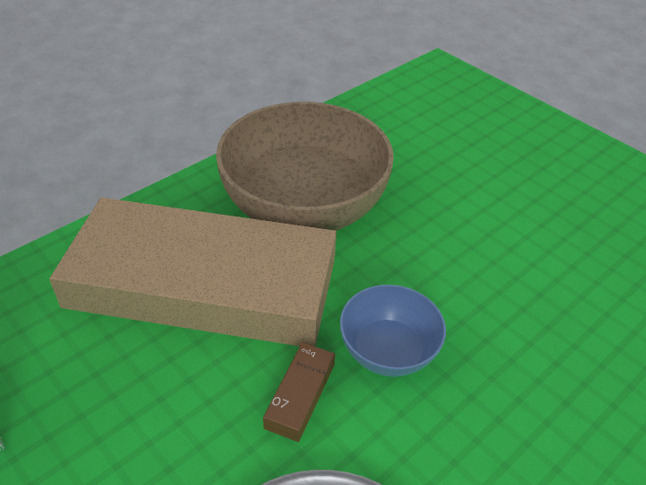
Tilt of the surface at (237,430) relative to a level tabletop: 0°
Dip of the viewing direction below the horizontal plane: 45°
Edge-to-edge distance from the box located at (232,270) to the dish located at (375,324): 1.5 cm
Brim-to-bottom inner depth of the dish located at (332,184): 3.7 cm
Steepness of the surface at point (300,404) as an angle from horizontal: 0°
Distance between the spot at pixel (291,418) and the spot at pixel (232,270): 11.4 cm
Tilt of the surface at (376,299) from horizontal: 68°
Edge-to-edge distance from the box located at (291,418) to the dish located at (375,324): 0.8 cm
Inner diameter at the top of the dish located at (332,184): 13.7 cm
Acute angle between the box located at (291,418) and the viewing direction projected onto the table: 20°
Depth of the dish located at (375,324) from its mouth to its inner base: 2.4 cm
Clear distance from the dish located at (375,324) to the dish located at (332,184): 6.9 cm
